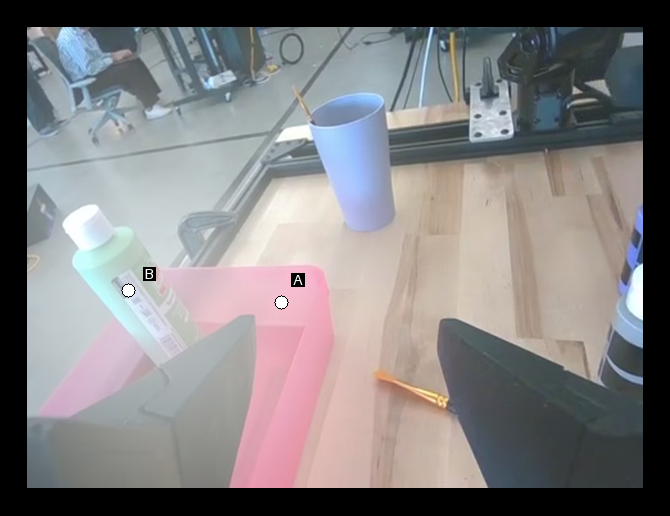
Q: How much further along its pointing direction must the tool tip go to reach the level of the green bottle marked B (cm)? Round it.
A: That'd be 19 cm.
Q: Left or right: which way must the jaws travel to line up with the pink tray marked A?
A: Hmm, left.
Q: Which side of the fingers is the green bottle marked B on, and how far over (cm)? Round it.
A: 15 cm left or so.
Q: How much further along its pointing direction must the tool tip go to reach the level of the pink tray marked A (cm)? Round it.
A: Roughly 24 cm.
